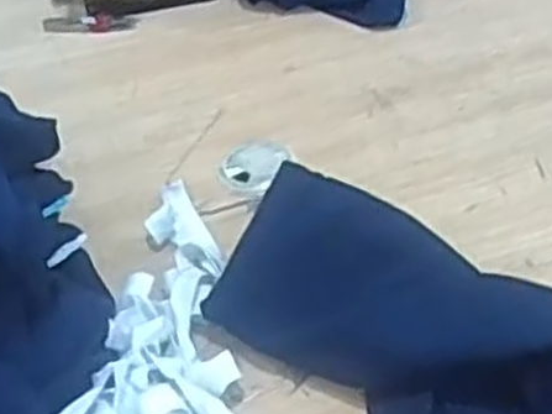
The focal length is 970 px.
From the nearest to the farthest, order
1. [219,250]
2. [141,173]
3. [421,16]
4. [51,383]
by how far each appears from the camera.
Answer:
1. [51,383]
2. [219,250]
3. [141,173]
4. [421,16]

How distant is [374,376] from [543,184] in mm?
233

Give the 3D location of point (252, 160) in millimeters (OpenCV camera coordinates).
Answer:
(-20, -41, 836)

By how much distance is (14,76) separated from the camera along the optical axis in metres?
0.957

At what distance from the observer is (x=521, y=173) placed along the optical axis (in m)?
0.786

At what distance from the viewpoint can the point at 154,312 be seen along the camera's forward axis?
698mm

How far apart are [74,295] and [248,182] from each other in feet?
0.641

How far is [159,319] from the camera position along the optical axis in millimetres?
687

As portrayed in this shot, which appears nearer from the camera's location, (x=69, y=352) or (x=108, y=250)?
(x=69, y=352)

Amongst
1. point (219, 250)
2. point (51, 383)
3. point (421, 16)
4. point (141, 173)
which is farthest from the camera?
point (421, 16)

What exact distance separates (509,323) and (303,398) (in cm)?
14.7

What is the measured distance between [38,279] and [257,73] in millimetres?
362

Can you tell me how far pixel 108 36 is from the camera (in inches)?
39.87

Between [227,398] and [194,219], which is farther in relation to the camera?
[194,219]

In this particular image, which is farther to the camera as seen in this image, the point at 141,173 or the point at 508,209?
the point at 141,173

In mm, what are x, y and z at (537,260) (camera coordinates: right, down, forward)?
(195, 40, 716)

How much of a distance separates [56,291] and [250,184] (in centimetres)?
20.7

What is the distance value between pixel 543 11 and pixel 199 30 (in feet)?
1.154

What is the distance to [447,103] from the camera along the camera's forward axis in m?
0.868

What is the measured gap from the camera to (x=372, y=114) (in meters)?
0.874

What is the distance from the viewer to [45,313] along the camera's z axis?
64.9 centimetres

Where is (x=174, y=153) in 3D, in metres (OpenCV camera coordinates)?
(-0.091, -0.048, 0.876)

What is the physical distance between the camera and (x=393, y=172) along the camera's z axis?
818 millimetres
